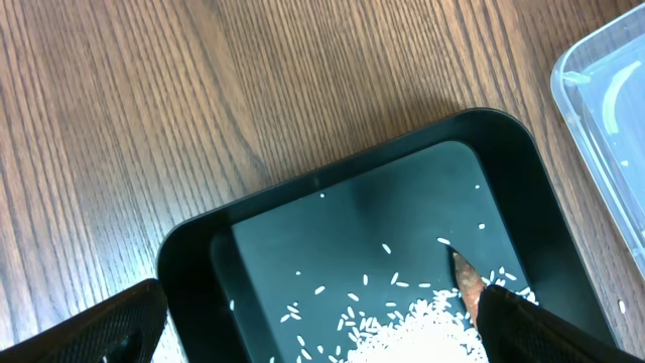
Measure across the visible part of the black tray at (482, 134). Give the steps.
Actual span ≈ 18.3 cm
Edges: (162, 245), (566, 225)
Span in pixels = √((566 − 162)² + (245 − 225)²) = 404 px
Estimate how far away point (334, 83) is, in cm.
19.2
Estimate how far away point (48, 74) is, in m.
0.21
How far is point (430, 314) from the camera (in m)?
0.18
